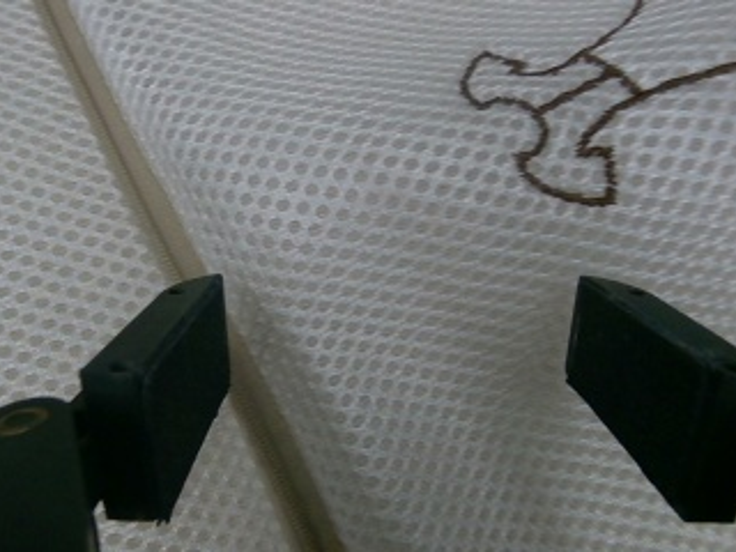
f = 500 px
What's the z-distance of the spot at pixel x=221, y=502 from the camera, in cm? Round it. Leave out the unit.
13
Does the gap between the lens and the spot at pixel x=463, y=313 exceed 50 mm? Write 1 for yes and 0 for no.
1
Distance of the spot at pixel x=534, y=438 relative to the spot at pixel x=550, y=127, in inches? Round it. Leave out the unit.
3
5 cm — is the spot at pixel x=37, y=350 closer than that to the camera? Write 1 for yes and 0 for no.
0
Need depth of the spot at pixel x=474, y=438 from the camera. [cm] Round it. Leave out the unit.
13
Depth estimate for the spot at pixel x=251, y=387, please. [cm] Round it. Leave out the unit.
12
